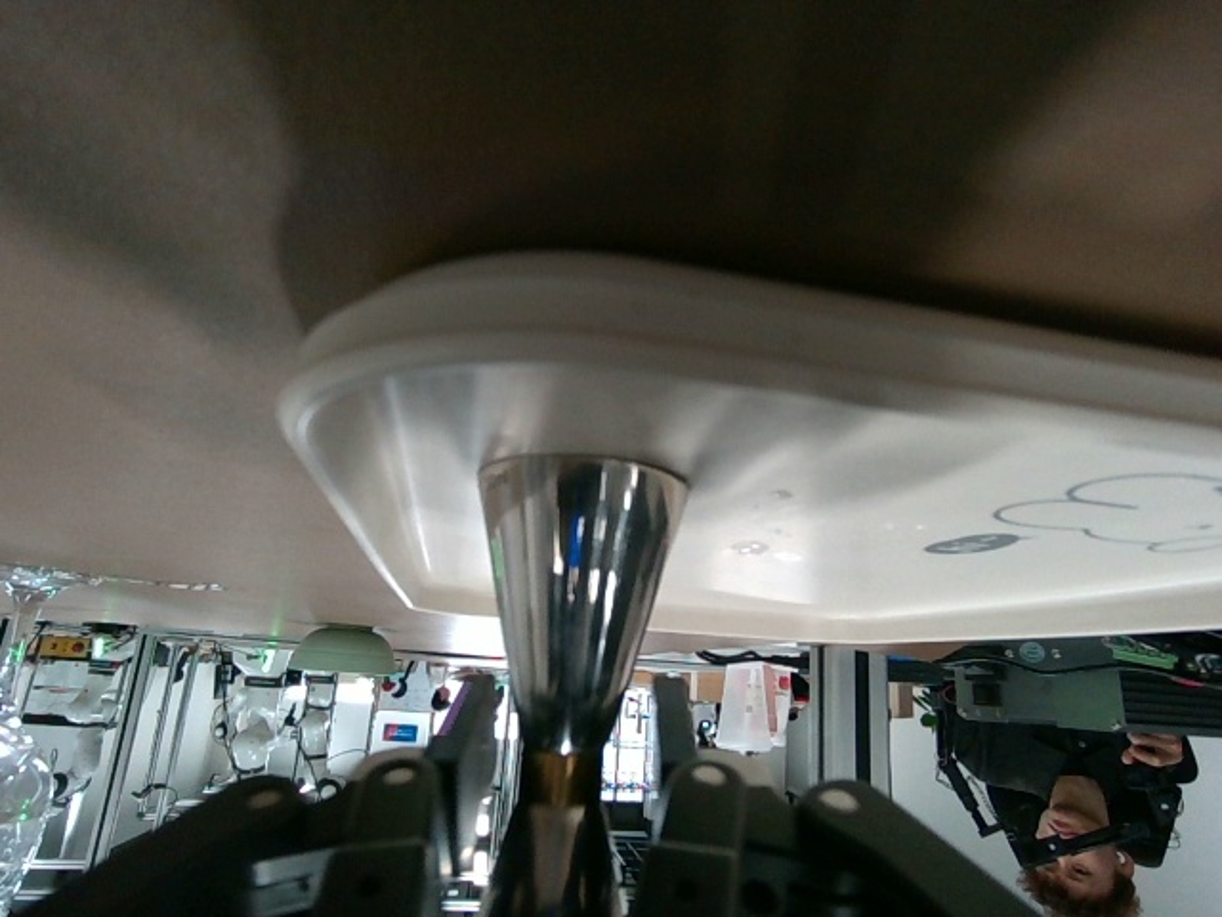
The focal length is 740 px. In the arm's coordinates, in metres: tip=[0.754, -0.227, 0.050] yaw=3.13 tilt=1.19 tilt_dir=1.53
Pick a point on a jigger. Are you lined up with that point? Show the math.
Jigger: at (579, 526)
Going straight down, the gripper lands at: (583, 513)
Error right in the image ≈ 0.003 m
Error up in the image ≈ 0.058 m
Image right, in the arm's axes = (cos(yaw), sin(yaw)) = (cos(3.13), sin(3.13)) = (-1.000, 0.012)
Image up, in the arm's axes = (-sin(yaw), cos(yaw)) = (-0.012, -1.000)
Move = error right × image right + error up × image up = 0.003 × (-1.000, 0.012) + 0.058 × (-0.012, -1.000) = (-0.004, -0.058) m
New position = tip + move = (0.754, -0.227) + (-0.004, -0.058) = (0.750, -0.285) m
Length of the move = √((-0.004)² + (-0.058)²) = 0.058 m
Lined up (within 0.02 m)? 0.058 ≥ 0.02, so no
